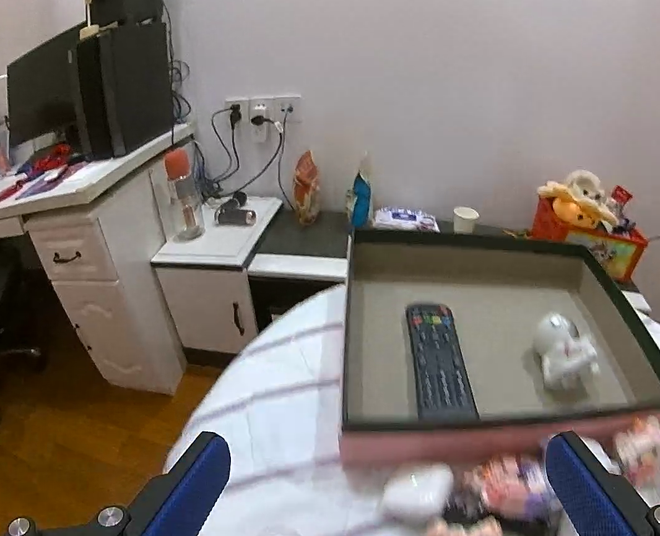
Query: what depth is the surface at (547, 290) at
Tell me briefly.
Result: 39.5 centimetres from the camera.
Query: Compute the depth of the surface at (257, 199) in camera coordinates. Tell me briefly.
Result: Close to 127.5 centimetres.
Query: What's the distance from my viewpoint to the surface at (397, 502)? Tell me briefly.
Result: About 20.2 centimetres from the camera.
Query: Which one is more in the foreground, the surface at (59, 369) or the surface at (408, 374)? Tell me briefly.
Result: That's the surface at (408, 374).
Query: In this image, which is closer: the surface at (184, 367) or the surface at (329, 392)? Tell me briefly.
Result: Closer: the surface at (329, 392)
